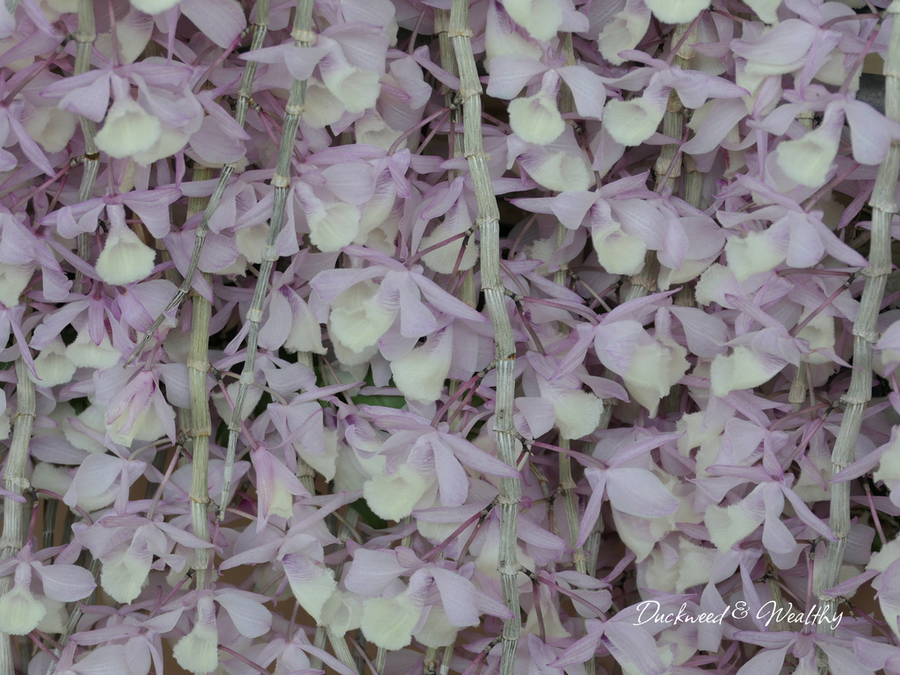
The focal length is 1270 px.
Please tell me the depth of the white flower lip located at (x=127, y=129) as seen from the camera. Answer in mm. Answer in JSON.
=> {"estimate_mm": 429}
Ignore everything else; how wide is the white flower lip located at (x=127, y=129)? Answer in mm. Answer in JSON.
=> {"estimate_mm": 22}
